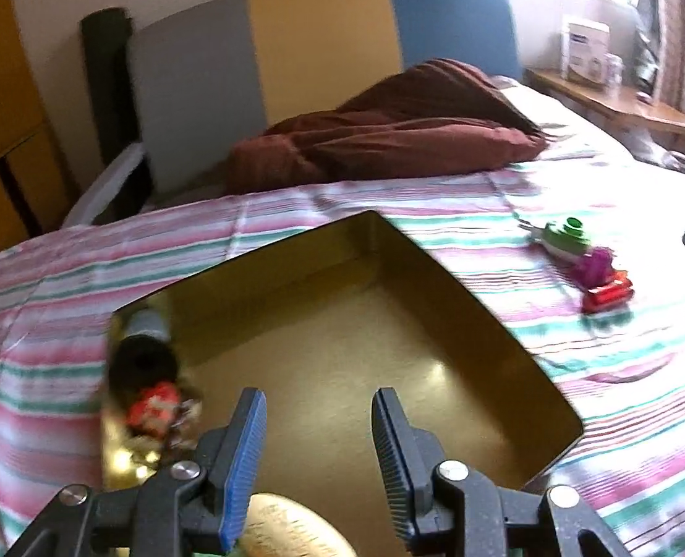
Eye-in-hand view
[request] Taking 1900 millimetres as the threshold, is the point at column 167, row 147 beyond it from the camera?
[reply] no
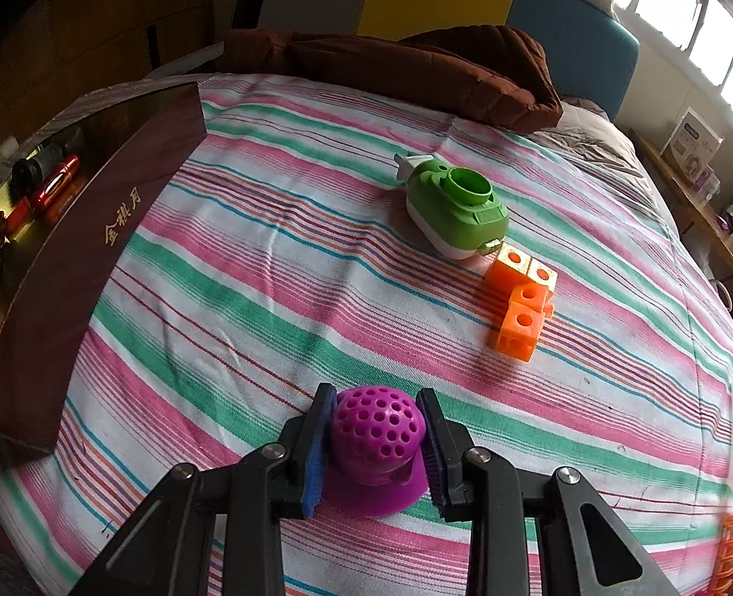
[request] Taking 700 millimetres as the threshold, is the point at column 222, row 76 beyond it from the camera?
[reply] no
